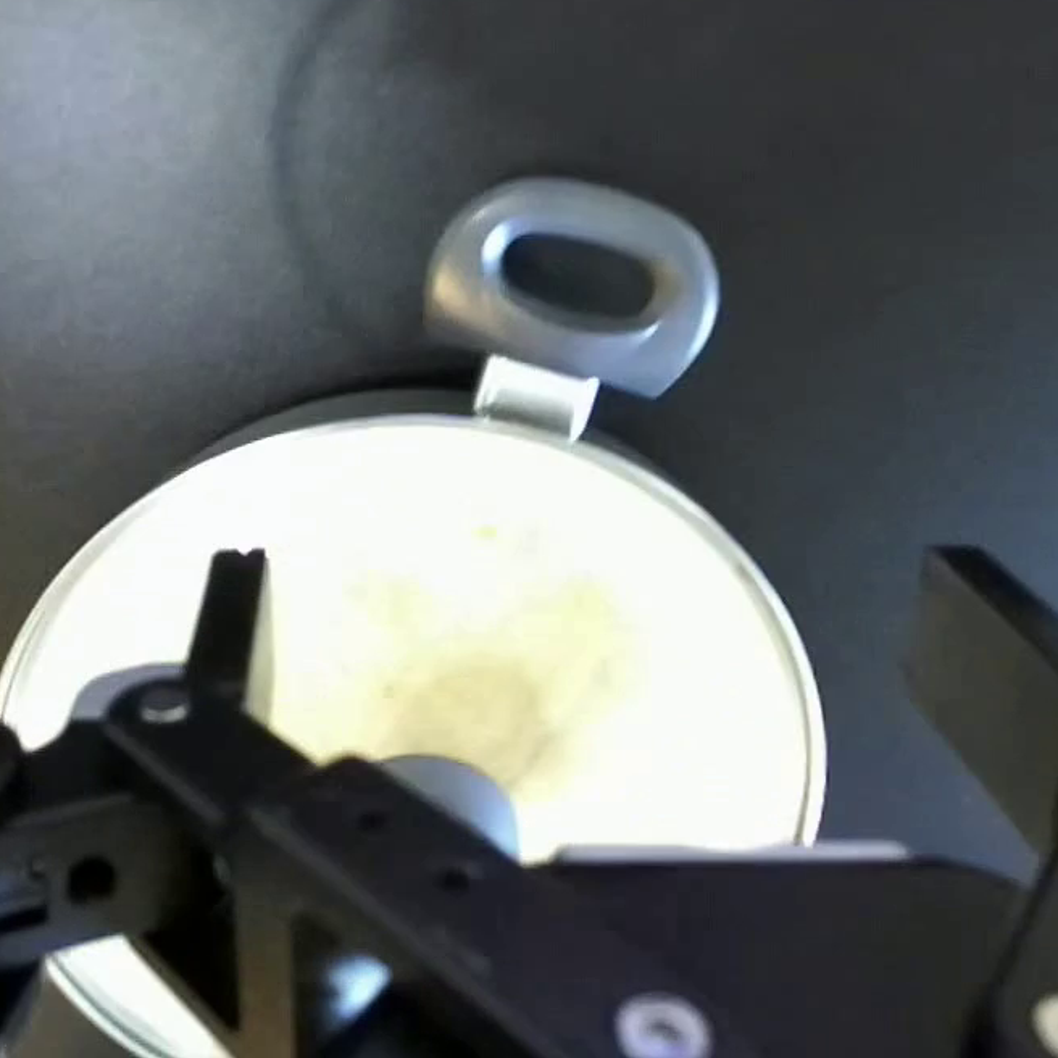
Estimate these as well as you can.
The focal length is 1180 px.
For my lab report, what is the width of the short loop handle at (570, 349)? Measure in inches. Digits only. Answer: 2.1
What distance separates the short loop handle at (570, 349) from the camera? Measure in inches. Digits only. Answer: 13.2
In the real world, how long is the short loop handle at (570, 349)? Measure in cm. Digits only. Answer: 8.0
